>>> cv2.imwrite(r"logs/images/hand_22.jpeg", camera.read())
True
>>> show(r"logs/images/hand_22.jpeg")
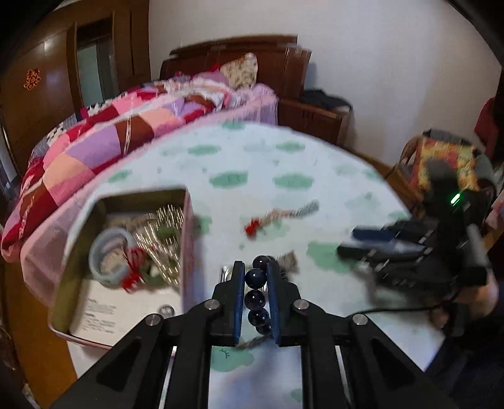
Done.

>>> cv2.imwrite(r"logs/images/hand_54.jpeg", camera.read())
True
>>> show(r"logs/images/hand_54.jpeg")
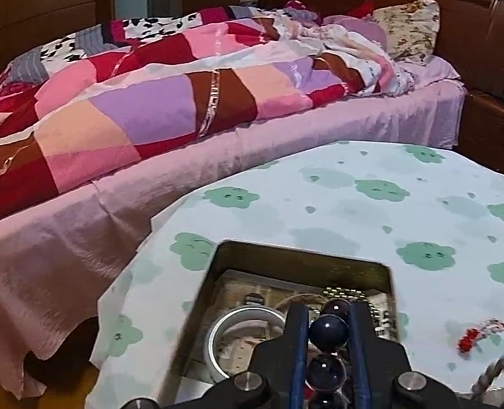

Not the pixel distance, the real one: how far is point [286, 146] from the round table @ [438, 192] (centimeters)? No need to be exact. 57
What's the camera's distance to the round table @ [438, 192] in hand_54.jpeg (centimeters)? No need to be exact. 43
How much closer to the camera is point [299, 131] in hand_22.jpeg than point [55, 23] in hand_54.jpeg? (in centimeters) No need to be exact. 99
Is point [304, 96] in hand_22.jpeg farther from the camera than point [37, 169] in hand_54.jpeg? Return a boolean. True
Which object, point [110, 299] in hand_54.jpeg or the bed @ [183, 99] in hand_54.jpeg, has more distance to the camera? bed @ [183, 99] in hand_54.jpeg
